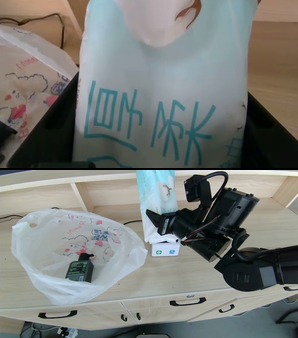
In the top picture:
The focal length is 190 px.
How much depth separates the spot at (139, 65) from the spot at (22, 91)?
Answer: Roughly 0.28 meters
how far the spot at (7, 149) from the spot at (43, 6)
Answer: Roughly 0.47 meters
Can you tell if the spot at (7, 149) is closer to the camera than the spot at (43, 6)? Reply YES or NO.
Answer: YES
What's the depth of the spot at (16, 100) in this frame?
Answer: Roughly 0.34 meters
So is the spot at (278, 53) further from the camera than 0.2 meters, would you say? Reply YES or NO.
Answer: YES
